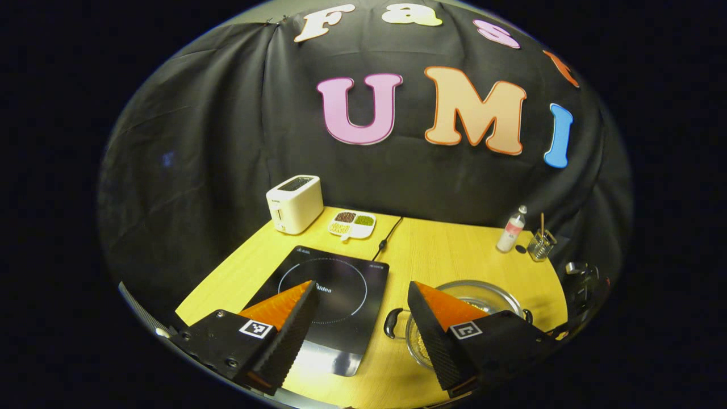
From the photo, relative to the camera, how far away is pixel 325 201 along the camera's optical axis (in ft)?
2.345

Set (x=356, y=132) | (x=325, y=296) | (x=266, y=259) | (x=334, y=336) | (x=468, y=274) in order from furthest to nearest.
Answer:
1. (x=356, y=132)
2. (x=266, y=259)
3. (x=468, y=274)
4. (x=325, y=296)
5. (x=334, y=336)

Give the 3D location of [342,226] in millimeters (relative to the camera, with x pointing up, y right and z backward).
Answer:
(-67, -74, -611)

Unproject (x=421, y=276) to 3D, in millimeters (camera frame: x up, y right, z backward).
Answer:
(-197, 148, -419)

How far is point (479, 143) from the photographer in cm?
44.6

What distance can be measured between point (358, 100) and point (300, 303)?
602mm

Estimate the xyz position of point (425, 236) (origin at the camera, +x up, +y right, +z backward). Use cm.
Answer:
(-10.1, 20.1, -56.9)

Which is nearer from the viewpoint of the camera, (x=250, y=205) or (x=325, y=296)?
(x=325, y=296)

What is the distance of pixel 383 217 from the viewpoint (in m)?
0.674

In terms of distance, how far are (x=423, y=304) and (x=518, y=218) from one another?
1.682ft

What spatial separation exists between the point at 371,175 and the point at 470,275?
1.553 ft

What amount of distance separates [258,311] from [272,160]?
736mm

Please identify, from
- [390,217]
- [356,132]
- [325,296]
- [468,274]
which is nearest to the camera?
[325,296]

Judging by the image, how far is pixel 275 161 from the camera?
2.204 ft

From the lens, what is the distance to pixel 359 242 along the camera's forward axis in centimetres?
55.1

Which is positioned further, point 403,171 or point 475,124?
point 403,171

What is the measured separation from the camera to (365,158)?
58.2cm

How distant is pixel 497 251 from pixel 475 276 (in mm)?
163

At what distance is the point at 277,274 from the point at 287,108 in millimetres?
644

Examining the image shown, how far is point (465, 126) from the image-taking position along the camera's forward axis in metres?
0.428

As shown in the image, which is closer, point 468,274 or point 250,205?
point 468,274

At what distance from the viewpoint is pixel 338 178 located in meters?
0.647

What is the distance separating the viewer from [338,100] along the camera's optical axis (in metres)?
0.497
